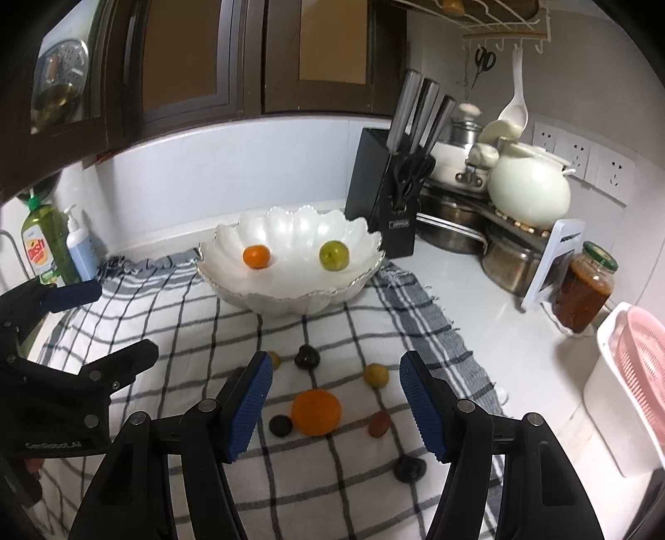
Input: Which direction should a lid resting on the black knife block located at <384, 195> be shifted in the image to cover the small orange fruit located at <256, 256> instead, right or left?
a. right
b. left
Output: b. left
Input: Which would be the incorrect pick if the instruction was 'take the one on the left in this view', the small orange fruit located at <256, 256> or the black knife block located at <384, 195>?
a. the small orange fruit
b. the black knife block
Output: b. the black knife block
